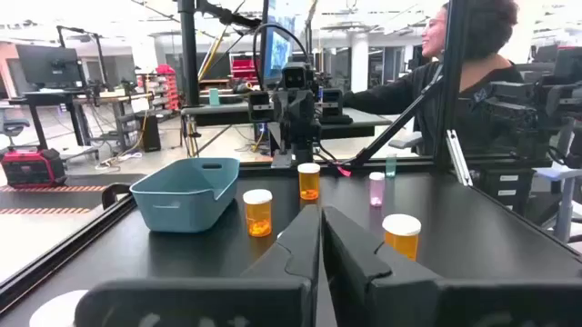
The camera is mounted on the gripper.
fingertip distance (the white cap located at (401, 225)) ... 35.8 centimetres
